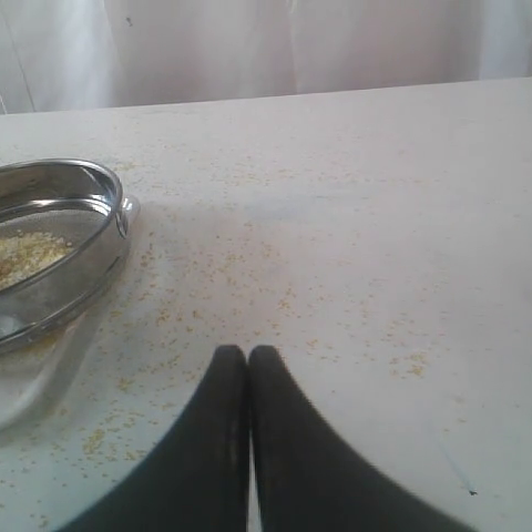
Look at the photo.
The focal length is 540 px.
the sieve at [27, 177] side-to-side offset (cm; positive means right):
-18.8
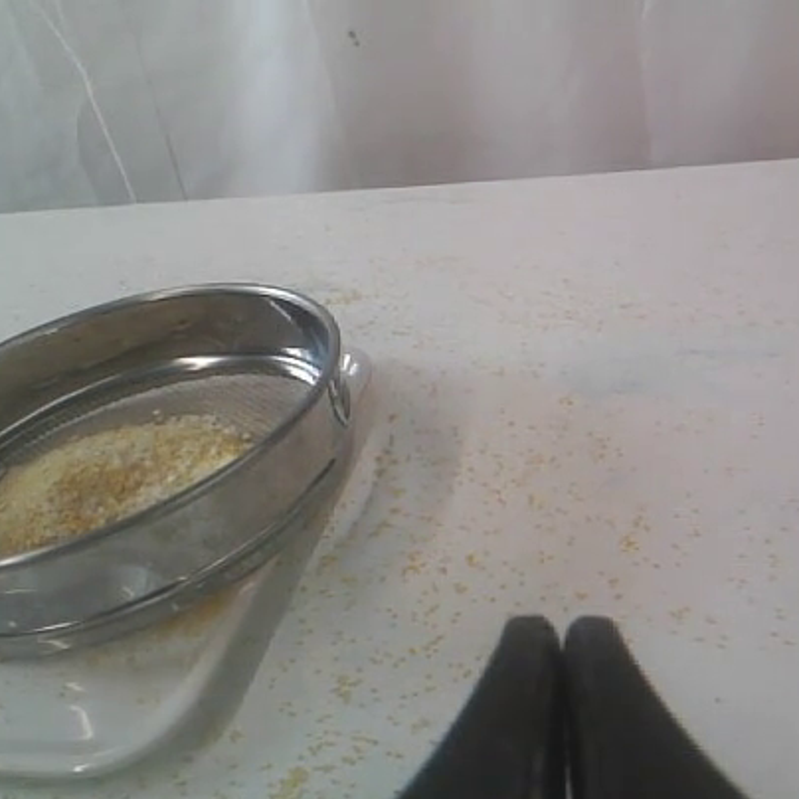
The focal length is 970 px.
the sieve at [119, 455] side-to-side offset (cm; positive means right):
-18.3
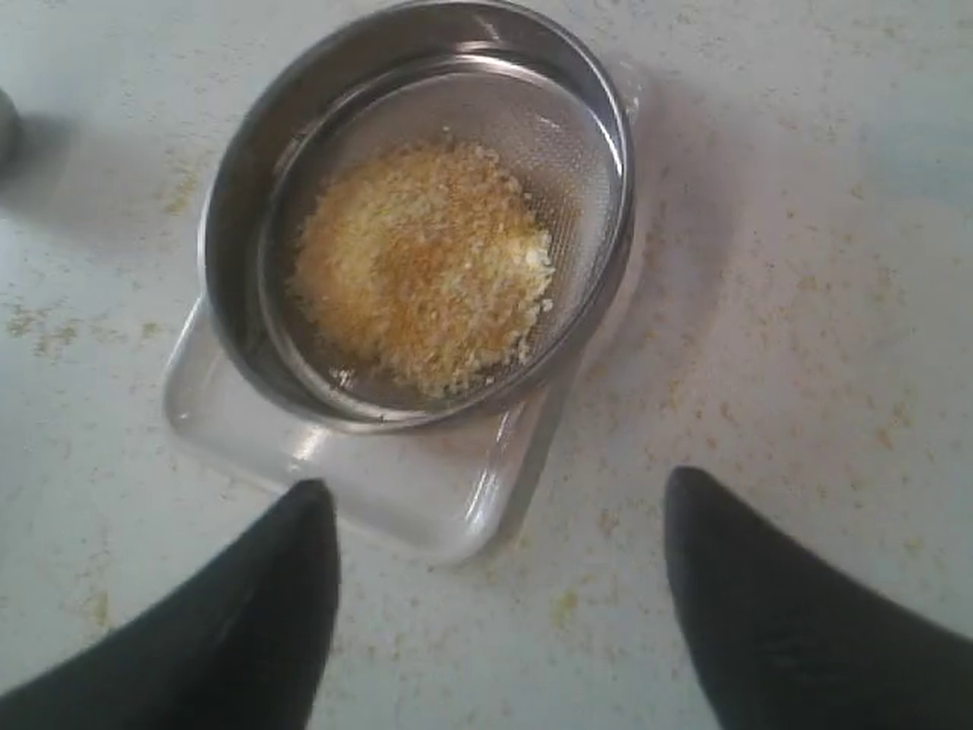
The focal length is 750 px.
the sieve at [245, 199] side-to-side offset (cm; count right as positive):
-12.4
